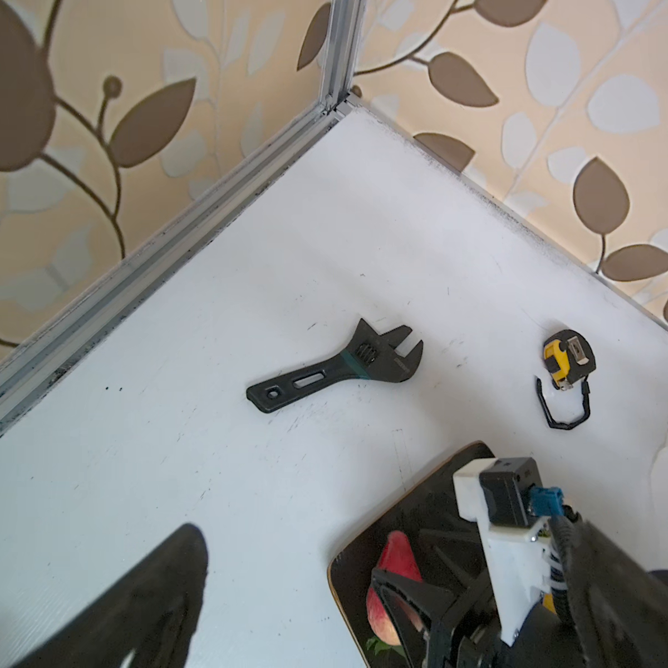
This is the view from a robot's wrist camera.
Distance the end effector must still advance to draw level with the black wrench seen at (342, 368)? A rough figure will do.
28 centimetres.
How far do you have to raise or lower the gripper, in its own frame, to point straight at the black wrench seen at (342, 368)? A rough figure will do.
12 centimetres down.
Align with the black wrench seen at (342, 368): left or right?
Left.
